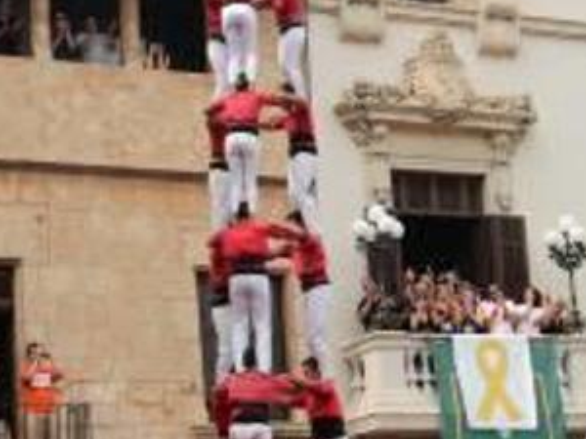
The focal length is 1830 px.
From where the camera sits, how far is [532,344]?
75.4 feet

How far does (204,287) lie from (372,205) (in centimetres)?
262

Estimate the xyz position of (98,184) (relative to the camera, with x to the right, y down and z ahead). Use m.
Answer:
(-2.35, -0.43, 22.14)

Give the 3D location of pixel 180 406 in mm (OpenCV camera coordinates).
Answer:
(-1345, 2244, 21823)

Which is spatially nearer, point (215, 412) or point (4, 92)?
point (215, 412)

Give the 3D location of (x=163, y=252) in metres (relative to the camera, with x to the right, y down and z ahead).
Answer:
(-1.58, 0.40, 22.28)

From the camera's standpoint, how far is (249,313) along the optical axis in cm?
1549

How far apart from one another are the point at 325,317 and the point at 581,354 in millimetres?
7970

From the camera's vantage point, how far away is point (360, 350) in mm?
22372

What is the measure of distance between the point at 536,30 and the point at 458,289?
432 centimetres

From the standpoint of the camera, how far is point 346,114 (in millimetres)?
23762

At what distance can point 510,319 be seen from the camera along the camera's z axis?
915 inches

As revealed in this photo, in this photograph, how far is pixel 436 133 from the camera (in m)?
24.5

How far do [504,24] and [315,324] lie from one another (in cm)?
1014

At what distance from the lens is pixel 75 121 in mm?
22094

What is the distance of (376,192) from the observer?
23.9 m

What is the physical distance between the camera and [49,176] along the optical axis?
21895 millimetres

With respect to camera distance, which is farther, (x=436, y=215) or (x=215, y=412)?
(x=436, y=215)

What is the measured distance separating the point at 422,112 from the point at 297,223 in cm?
831

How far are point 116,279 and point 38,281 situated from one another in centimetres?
99
